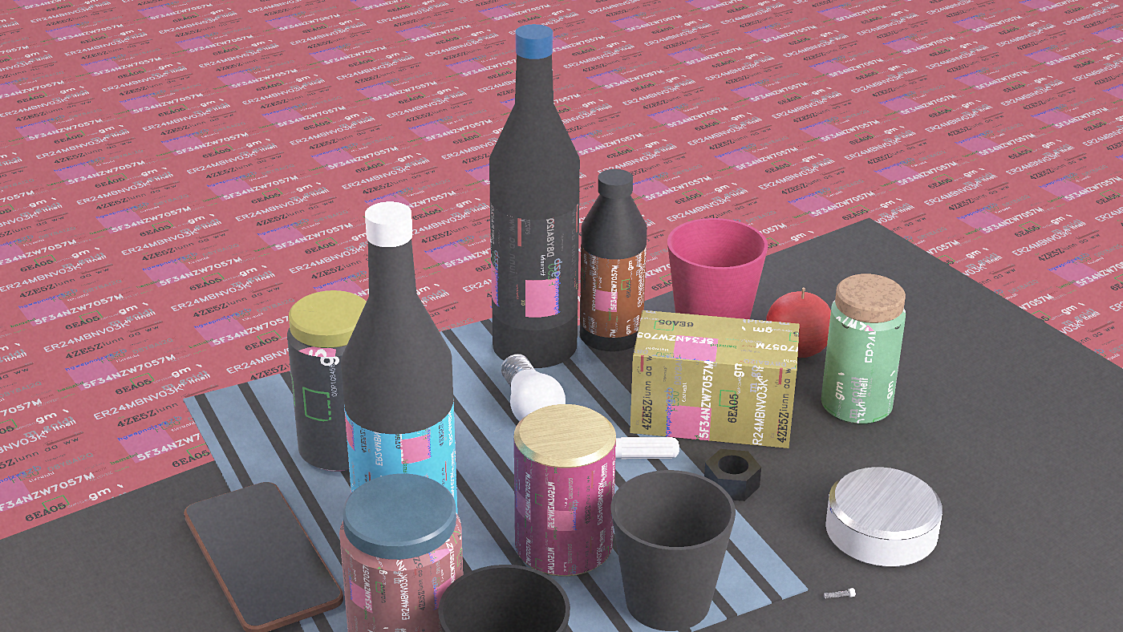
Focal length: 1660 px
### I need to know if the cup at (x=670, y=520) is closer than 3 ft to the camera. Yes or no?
no

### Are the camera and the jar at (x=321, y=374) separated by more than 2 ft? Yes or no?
yes

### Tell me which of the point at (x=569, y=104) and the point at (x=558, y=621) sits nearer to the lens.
point at (x=558, y=621)

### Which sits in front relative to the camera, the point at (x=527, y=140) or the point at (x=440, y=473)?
point at (x=440, y=473)

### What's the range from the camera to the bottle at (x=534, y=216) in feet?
4.5

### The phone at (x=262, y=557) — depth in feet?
4.0

